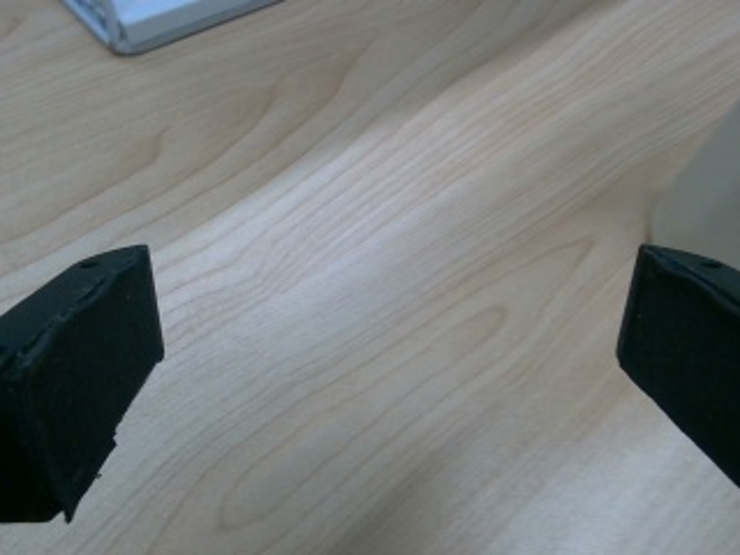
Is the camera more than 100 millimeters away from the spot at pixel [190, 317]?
yes
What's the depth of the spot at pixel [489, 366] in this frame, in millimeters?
155 millimeters
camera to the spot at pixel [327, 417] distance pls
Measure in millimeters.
141 millimeters
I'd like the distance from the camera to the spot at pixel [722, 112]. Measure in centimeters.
24.2 centimeters
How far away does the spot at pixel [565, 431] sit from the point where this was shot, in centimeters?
14.8 centimeters
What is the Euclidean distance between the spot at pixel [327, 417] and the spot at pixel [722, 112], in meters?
0.237 meters
